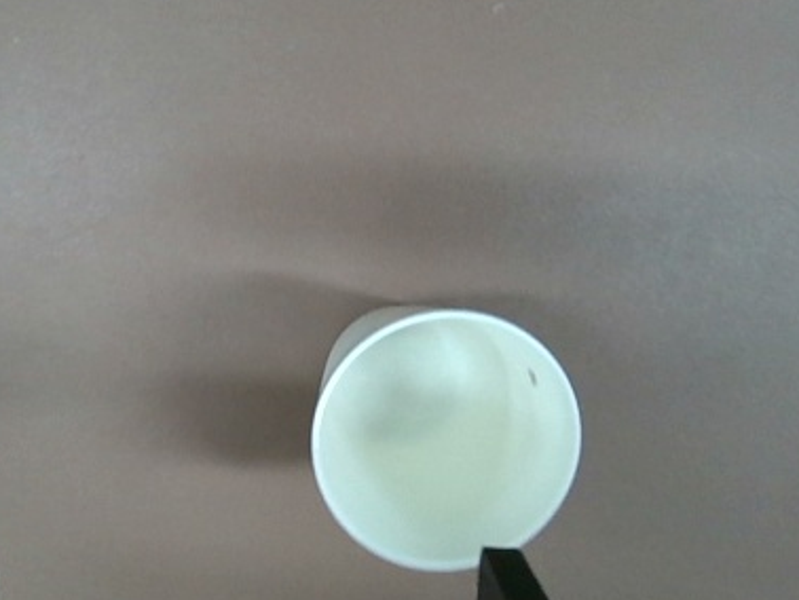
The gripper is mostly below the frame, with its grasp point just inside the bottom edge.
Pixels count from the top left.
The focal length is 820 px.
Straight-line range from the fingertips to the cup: 15.9 cm.
